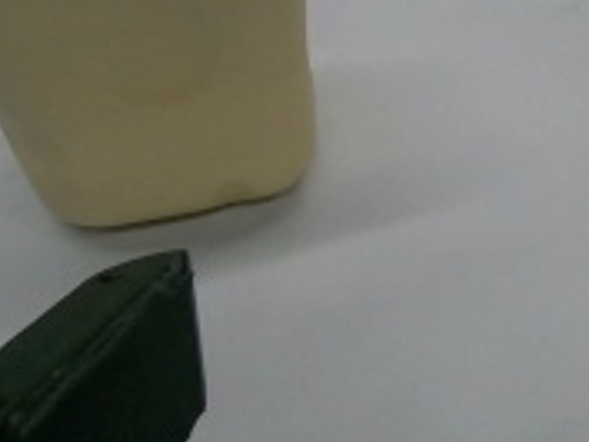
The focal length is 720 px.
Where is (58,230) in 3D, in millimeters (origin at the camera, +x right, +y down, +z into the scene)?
(-69, 3, 237)

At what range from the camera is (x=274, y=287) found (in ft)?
0.69

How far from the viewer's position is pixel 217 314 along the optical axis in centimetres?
20.7

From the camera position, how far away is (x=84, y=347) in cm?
7.5

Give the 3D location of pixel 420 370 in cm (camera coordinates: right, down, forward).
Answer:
(3.3, 3.9, 18.5)

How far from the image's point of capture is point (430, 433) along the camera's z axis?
0.17 metres

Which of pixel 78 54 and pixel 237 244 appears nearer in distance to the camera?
pixel 78 54

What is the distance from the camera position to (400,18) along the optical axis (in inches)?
12.33

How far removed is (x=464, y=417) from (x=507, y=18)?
0.20m

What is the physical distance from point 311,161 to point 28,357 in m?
0.18

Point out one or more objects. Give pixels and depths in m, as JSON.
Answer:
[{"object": "cream cup", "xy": [111, 14], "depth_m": 0.178}]

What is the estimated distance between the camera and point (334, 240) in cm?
22.2

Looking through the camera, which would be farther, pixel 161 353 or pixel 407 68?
pixel 407 68

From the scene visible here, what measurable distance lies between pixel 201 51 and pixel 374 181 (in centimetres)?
7.6

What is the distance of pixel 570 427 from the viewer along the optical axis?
16.7cm

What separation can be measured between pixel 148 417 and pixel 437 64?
0.23 metres

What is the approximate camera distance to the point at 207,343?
0.655 feet

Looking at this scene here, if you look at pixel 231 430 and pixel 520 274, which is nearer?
pixel 231 430
